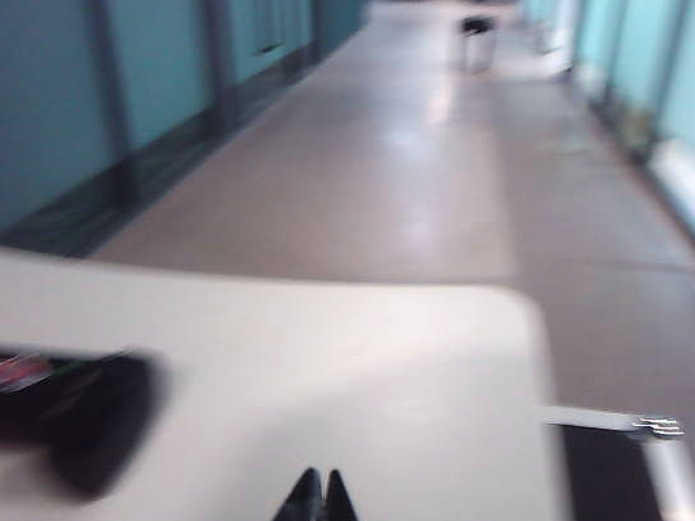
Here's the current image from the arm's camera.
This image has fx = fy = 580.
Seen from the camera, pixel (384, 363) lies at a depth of 0.49 m.
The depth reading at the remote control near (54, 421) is 0.40 m.
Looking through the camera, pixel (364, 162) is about 3.12 m away.
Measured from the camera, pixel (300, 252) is 2.22 m away.
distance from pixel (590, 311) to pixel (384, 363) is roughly 1.53 m
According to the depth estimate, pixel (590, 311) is 1.83 m from the camera.
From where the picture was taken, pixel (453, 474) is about 0.39 m away.
